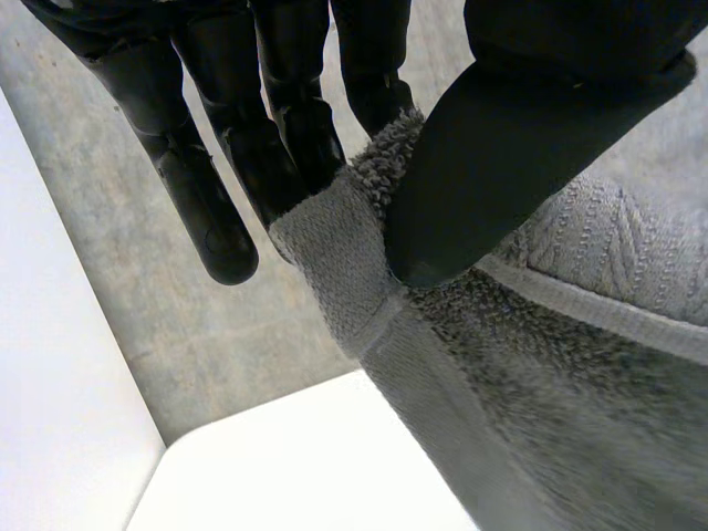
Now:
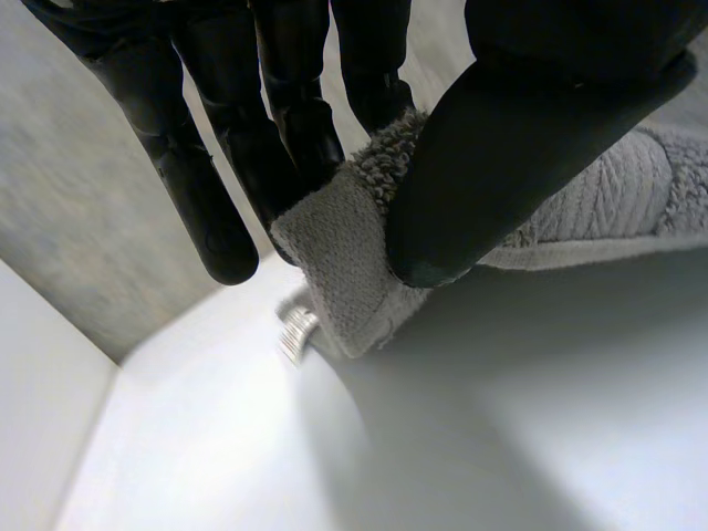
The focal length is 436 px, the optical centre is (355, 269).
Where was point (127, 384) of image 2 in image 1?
[173, 470]
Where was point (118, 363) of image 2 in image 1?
[167, 445]
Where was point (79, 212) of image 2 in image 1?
[182, 307]
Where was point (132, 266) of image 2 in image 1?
[207, 360]
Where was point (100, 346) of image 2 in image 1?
[156, 423]
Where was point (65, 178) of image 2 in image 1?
[183, 279]
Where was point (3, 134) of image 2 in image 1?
[152, 237]
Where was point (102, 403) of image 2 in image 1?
[146, 481]
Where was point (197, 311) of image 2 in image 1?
[248, 415]
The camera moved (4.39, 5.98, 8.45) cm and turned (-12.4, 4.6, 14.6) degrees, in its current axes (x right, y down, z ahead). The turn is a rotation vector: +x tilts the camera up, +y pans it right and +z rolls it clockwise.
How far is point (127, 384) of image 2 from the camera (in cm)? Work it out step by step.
Match in image 1: (173, 470)
Lens distortion: small
Corrected for the turn = (173, 470) rotated by (12.4, -4.6, -14.6) degrees = (191, 410)
Shift in x = 191 - 127 = 64 px
Pixels from centre = 191 - 355 = -164 px
Depth = (focal length * move right - pixels from centre * move ahead) / shift = (436 * 4.39 - (-164) * 8.45) / 64 = (1914.04 - (-1385.8)) / 64 = 3299.84 / 64 = 51.6 cm
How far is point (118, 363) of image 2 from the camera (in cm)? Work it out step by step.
Match in image 1: (167, 445)
Lens distortion: small
Corrected for the turn = (167, 445) rotated by (12.4, -4.6, -14.6) degrees = (177, 391)
Shift in x = 177 - 118 = 59 px
Pixels from centre = 177 - 355 = -178 px
Depth = (focal length * move right - pixels from centre * move ahead) / shift = (436 * 4.39 - (-178) * 8.45) / 59 = (1914.04 - (-1504.1)) / 59 = 3418.14 / 59 = 57.9 cm
